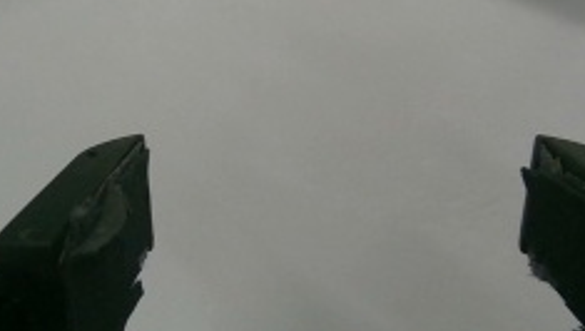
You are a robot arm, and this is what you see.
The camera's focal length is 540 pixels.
Query: Please tell me whether the surface at (33, 245) or the surface at (207, 195) is farther from the camera.
Result: The surface at (207, 195).
Query: How far is the surface at (115, 75) from where the picture was taken?
Result: 8.7 inches.
Query: Do you think the surface at (387, 235) or the surface at (242, 95) is closer to the camera?
Result: The surface at (387, 235).
Query: What is the true 3D distance from the surface at (387, 235) to the surface at (33, 245)?
Result: 5.2 inches.
Query: Tell me the distance from the viewpoint to the surface at (292, 26).
Result: 9.0 inches.
